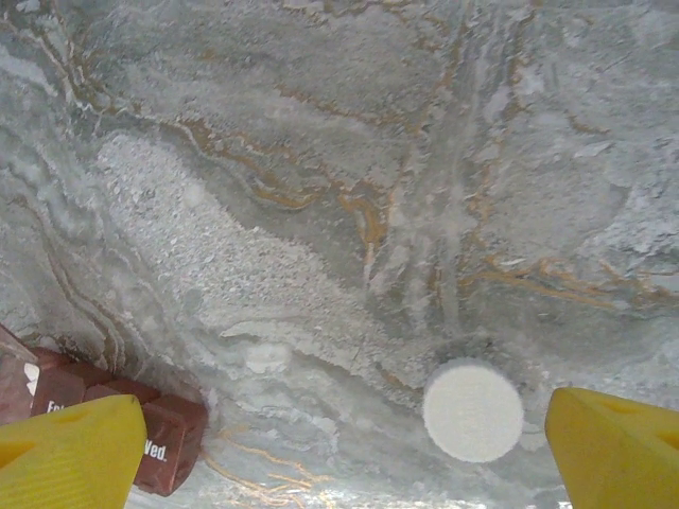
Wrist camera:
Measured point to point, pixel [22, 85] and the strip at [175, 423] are 8.5 in apart.
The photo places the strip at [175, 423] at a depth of 7.6 in.
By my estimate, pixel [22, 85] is 9.5 in from the camera.
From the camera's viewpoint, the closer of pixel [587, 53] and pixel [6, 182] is pixel [587, 53].
